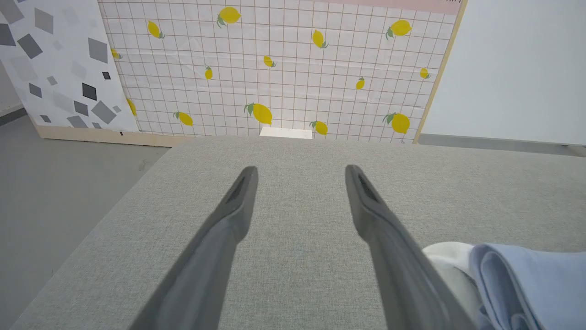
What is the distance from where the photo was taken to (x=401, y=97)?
2.813 feet

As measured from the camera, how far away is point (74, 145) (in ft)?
3.332

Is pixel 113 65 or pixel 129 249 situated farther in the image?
pixel 113 65

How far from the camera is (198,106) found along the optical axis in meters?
0.912

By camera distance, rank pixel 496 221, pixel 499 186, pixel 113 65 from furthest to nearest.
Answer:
pixel 113 65 > pixel 499 186 > pixel 496 221

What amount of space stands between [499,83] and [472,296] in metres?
1.190

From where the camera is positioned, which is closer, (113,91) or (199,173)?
(199,173)

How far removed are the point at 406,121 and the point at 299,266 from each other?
0.866m

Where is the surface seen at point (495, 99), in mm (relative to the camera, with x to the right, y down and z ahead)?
(948, -265, 1012)

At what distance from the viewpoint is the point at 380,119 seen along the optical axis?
90.9 centimetres

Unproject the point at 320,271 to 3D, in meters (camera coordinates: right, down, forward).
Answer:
(0.028, 0.110, 0.215)

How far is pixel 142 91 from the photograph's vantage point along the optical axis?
2.913 ft

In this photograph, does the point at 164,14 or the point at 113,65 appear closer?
the point at 164,14

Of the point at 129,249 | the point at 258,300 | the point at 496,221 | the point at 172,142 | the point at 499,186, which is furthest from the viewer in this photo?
the point at 172,142

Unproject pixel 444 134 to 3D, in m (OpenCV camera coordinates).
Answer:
(0.767, -0.110, 1.118)

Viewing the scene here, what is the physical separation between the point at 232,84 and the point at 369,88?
519 millimetres

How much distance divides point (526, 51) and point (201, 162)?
1336 millimetres

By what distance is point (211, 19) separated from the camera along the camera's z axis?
2.439 ft

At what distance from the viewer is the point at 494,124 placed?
42.42 inches

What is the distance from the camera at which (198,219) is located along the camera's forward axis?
0.266 meters

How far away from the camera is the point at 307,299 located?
0.638 ft

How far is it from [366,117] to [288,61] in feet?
1.235

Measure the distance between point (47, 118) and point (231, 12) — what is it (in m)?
0.984
